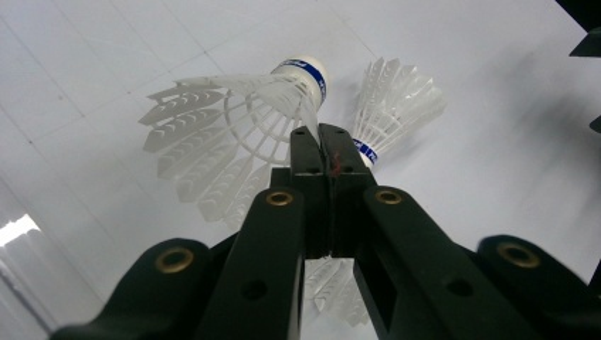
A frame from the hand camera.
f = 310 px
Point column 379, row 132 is 1.2 inches above the table.
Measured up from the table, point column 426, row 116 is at 1.7 inches.
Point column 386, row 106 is 1.6 inches above the table.
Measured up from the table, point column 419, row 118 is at 1.7 inches.
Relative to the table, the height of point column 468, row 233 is 0.0 inches.
